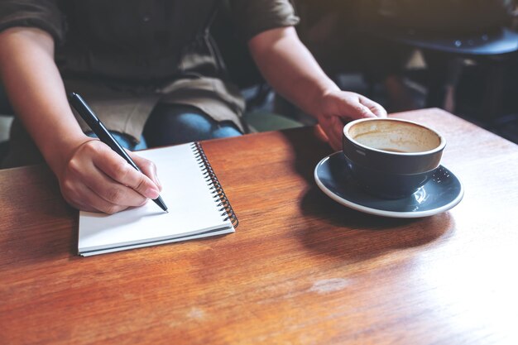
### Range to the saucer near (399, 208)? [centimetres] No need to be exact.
The saucer near (399, 208) lies at roughly 70 centimetres from the camera.

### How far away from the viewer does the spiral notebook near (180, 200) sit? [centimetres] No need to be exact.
From the viewpoint of this photo, the spiral notebook near (180, 200) is 73 centimetres away.

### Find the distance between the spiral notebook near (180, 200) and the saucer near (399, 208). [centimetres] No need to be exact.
Between the spiral notebook near (180, 200) and the saucer near (399, 208), the distance is 22 centimetres.

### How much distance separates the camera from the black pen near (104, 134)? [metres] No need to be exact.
The range from the camera to the black pen near (104, 134) is 0.72 metres.

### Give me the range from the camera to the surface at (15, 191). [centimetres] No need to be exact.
The surface at (15, 191) is at a depth of 76 centimetres.

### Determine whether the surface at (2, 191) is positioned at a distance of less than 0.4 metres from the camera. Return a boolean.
False

